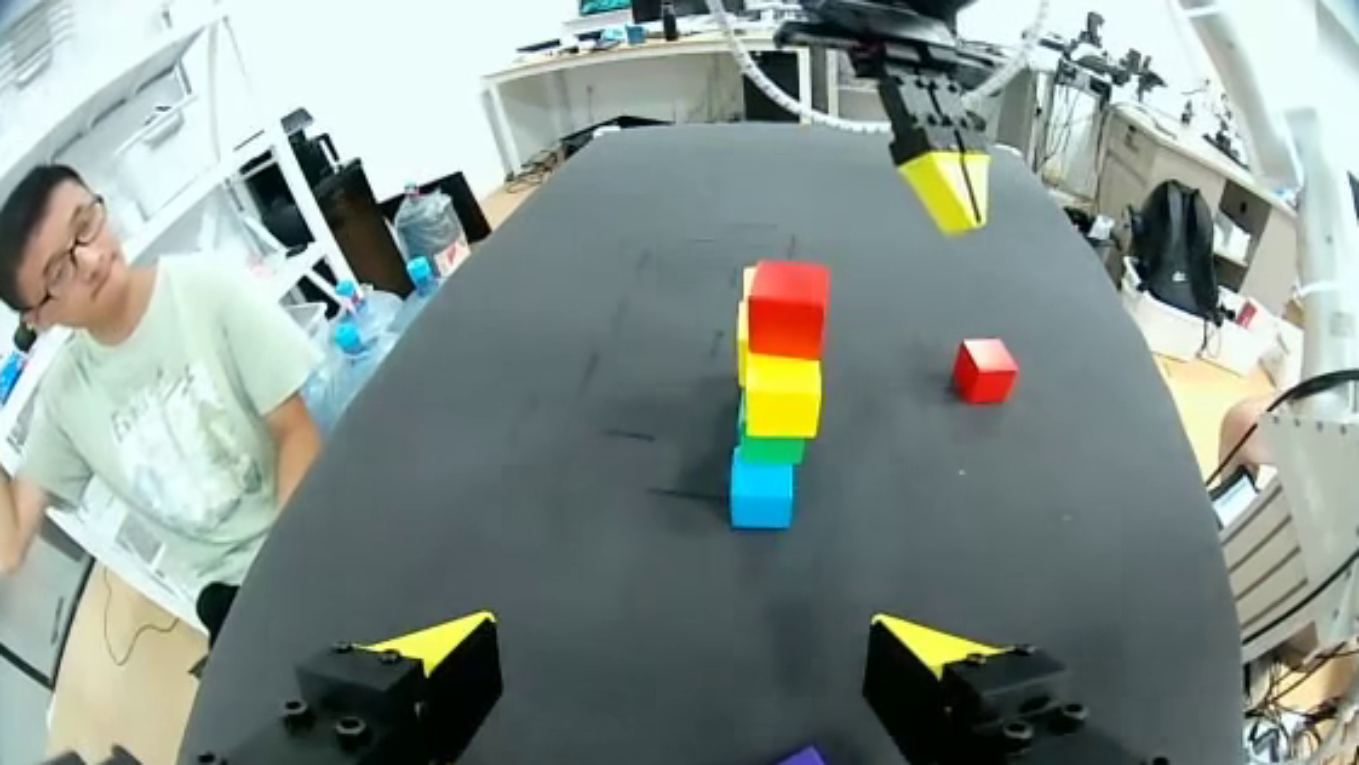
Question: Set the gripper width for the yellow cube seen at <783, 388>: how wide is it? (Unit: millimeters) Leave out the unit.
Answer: 31

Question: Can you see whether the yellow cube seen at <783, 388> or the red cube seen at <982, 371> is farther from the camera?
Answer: red cube

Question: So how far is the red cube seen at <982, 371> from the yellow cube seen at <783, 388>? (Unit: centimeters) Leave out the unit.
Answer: 16.0

